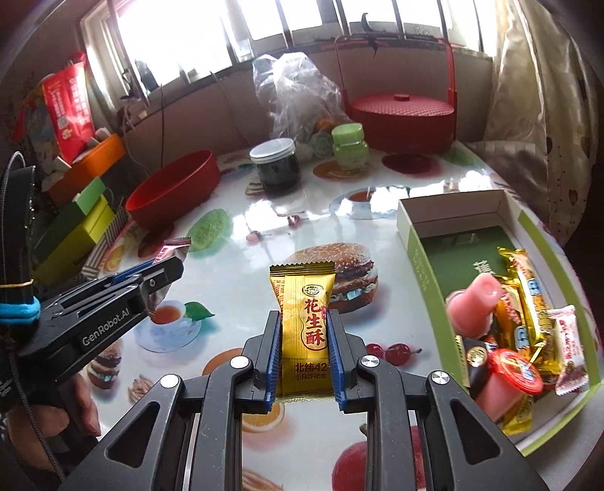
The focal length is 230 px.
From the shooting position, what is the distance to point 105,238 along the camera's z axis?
0.390 meters

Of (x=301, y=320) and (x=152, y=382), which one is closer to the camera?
(x=301, y=320)

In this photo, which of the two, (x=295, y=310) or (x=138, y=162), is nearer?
(x=295, y=310)

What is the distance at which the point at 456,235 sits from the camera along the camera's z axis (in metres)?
0.204

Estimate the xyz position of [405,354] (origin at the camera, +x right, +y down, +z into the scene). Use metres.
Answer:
(0.078, 0.073, 0.150)

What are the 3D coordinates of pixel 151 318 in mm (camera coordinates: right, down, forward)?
(-179, 74, 228)

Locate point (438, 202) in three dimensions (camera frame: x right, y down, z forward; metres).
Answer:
(0.142, -0.056, 0.206)

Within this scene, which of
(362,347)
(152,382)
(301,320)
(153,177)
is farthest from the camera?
(153,177)

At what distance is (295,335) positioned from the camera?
0.348 feet

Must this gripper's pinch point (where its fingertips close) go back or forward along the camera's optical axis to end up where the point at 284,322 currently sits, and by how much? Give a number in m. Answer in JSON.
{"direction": "back", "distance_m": 0.018}

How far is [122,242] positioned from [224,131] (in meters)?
0.371

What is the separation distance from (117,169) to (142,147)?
0.332 ft

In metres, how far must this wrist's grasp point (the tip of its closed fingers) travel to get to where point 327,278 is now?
0.028

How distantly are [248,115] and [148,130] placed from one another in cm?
30.4

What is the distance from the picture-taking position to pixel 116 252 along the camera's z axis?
1.186 ft

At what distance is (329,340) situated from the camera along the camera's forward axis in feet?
0.314

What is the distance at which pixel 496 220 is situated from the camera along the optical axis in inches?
7.89

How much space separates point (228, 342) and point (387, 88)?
604 millimetres

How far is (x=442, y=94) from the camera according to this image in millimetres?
414

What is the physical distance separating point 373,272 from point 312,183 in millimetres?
184

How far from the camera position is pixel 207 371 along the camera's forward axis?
0.176 metres

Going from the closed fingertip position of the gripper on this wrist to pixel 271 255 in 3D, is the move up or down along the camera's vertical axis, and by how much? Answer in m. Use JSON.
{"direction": "up", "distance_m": 0.038}

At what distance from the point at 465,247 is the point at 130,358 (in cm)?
38.8

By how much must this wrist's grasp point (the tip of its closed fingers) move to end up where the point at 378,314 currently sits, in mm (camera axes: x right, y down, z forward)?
(62, 10, 50)

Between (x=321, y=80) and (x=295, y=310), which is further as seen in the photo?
(x=321, y=80)

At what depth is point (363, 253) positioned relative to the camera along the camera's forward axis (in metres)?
0.223

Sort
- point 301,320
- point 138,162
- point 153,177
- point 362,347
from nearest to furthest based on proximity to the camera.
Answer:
point 362,347, point 301,320, point 153,177, point 138,162
